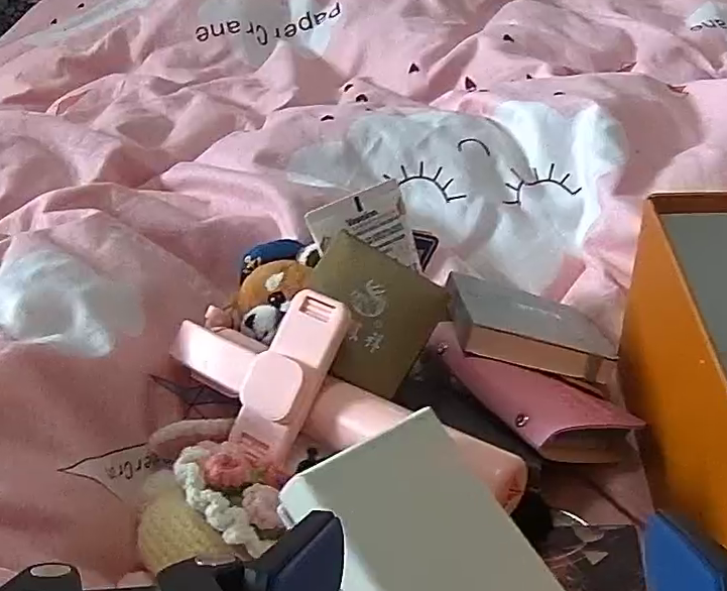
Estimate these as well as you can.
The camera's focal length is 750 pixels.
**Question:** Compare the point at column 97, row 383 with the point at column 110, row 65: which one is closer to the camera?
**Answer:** the point at column 97, row 383

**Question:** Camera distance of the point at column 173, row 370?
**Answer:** That's 13.7in.

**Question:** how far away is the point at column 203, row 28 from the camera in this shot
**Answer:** About 30.1in from the camera.

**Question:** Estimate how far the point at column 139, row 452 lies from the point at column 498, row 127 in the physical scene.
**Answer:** I'd say 14.4in.

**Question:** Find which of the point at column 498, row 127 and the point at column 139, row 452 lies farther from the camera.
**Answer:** I'd go with the point at column 498, row 127.

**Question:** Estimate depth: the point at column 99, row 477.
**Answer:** Somewhere near 11.0in.

